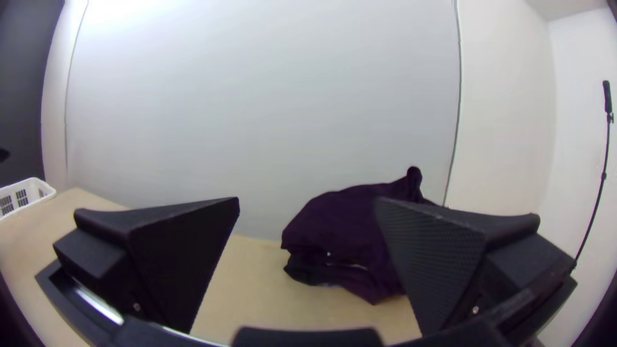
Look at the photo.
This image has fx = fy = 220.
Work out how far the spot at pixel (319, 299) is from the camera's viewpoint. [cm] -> 35.5 cm
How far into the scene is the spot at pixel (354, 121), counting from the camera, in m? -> 0.657 m
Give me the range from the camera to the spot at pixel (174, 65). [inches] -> 24.3 in
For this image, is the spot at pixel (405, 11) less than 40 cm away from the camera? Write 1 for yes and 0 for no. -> 0
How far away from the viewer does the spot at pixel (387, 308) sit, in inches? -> 12.8 in
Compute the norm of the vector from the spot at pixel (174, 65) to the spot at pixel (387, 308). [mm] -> 904 mm
